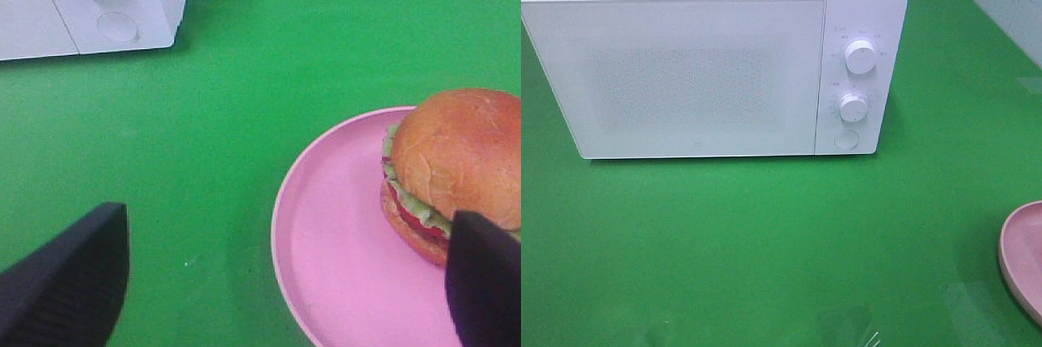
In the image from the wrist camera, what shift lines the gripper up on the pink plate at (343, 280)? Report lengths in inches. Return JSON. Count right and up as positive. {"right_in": 1.5, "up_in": -6.8}
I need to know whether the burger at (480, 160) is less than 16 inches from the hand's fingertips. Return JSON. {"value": true}
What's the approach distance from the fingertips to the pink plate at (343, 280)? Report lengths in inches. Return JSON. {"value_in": 8.0}
